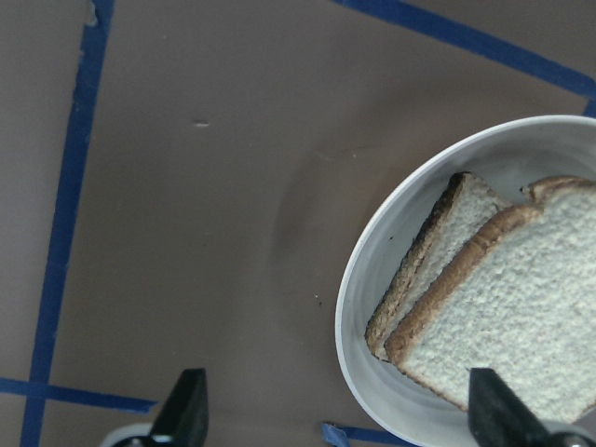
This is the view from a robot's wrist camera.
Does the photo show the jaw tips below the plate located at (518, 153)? Yes.
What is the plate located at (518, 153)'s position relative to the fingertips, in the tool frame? Shift 0.097 m to the right, 0.087 m up and 0.069 m forward.
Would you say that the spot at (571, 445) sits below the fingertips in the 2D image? Yes.
